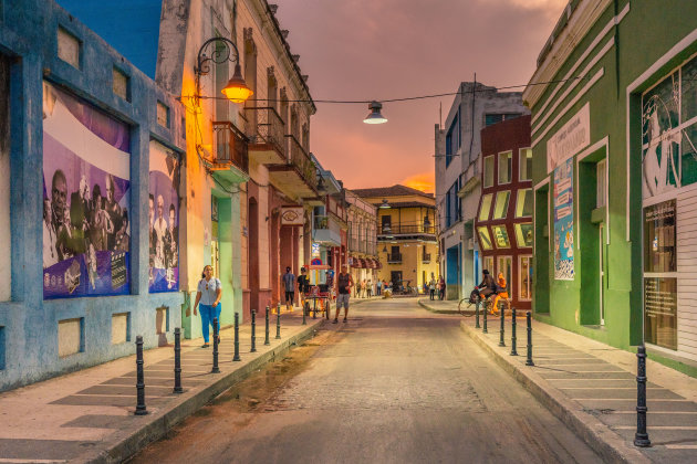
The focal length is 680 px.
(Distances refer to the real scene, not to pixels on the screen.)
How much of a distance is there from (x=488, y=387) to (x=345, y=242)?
50734 millimetres

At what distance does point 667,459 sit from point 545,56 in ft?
47.0

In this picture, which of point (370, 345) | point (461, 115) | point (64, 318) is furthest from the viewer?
point (461, 115)

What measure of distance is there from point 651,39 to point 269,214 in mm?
16666

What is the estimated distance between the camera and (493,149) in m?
30.0

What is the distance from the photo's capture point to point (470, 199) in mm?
35719

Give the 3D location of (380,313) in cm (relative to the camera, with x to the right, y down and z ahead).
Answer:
(141, 363, 3042)

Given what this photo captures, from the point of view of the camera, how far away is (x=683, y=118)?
9867 mm

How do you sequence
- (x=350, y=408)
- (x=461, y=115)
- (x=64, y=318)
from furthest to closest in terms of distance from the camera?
(x=461, y=115) → (x=64, y=318) → (x=350, y=408)

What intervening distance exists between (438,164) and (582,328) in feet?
125

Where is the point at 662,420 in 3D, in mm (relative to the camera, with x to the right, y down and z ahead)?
(3014, 1812, 6543)

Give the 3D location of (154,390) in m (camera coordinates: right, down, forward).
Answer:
(-2.39, 1.95, 8.38)

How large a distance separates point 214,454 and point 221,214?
13.9 m

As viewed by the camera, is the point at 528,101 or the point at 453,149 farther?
the point at 453,149

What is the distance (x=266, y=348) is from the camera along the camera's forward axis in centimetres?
1311

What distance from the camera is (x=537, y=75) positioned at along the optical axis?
19.1 metres

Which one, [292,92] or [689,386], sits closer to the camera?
[689,386]

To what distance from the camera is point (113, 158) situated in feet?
39.8

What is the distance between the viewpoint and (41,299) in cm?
924

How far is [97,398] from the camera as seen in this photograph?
7918 mm

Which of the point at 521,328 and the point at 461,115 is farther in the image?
the point at 461,115

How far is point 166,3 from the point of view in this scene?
15.3m

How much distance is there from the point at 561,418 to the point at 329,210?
133 feet
